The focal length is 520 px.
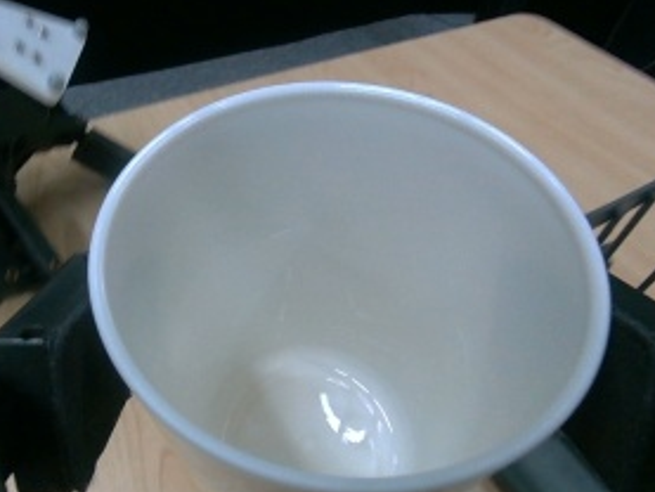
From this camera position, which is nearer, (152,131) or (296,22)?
(152,131)

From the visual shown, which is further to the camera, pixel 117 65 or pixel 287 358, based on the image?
pixel 117 65

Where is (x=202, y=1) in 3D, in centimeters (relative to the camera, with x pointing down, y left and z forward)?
(-57.9, 29.7, 119.1)

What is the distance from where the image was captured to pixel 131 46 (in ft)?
3.903

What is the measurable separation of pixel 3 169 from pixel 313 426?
189 mm

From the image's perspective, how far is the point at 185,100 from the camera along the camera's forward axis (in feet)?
1.263

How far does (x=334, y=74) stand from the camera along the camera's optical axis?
42.7 centimetres

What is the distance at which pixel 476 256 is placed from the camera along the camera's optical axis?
0.314 feet

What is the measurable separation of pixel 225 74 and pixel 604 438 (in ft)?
4.877

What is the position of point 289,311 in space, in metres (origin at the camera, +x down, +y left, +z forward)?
(0.016, 0.010, 0.129)

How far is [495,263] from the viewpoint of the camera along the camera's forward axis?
93 millimetres

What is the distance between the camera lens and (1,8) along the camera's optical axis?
19.3 cm

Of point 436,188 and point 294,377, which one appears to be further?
point 294,377

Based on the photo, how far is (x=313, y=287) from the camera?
0.125 metres

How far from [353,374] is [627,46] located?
1265 mm

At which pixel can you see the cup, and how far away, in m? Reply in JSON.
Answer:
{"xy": [341, 311], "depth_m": 0.130}

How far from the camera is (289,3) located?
131.5 cm

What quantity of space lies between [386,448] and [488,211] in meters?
0.064
